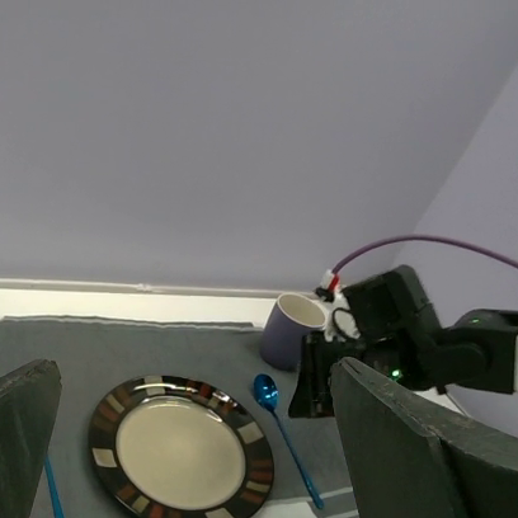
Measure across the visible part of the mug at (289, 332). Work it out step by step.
Actual size ≈ 12.0 cm
Edges: (274, 365), (307, 298)
Size in the image = √((307 − 274)² + (365 − 298)²) = 75 px
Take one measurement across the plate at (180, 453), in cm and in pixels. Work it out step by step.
Actual size ≈ 22.2 cm
Edges: (90, 420), (270, 486)
Size in the image = √((270 − 90)² + (486 − 420)²) = 192 px
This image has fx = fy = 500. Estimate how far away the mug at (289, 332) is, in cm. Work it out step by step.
Distance from the camera = focal length × actual size ÷ size in the image = 500 × 12.0 ÷ 75 = 80.0 cm
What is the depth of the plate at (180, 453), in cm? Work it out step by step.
Distance from the camera = focal length × actual size ÷ size in the image = 500 × 22.2 ÷ 192 = 57.8 cm
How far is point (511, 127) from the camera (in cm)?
86.2
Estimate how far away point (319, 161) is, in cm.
83.8
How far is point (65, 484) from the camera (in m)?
0.510
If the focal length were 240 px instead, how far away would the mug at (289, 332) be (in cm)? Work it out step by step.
Distance from the camera = focal length × actual size ÷ size in the image = 240 × 12.0 ÷ 75 = 38.4 cm
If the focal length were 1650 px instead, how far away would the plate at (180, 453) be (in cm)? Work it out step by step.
Distance from the camera = focal length × actual size ÷ size in the image = 1650 × 22.2 ÷ 192 = 190.8 cm
